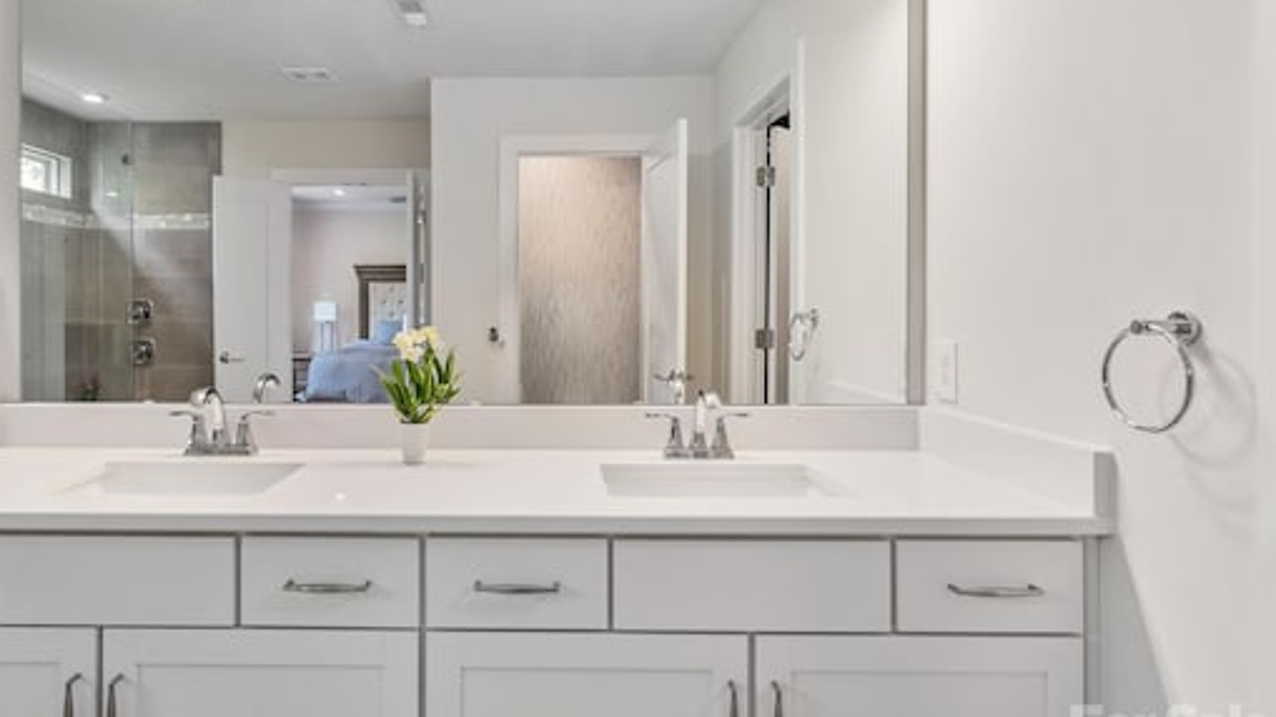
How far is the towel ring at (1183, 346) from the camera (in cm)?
109.1
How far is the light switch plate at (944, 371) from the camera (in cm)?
178.3
